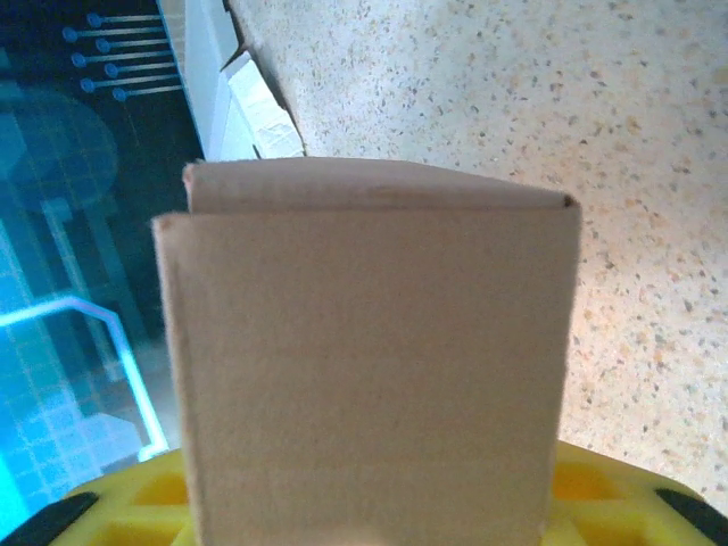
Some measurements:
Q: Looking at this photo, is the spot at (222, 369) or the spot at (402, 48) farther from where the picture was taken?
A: spot at (402, 48)
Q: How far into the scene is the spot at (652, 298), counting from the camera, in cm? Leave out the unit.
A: 14.1
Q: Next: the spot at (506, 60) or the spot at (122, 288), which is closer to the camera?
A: spot at (506, 60)
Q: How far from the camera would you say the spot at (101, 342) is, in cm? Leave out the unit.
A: 70.6
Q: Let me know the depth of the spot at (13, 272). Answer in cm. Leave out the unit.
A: 64.7
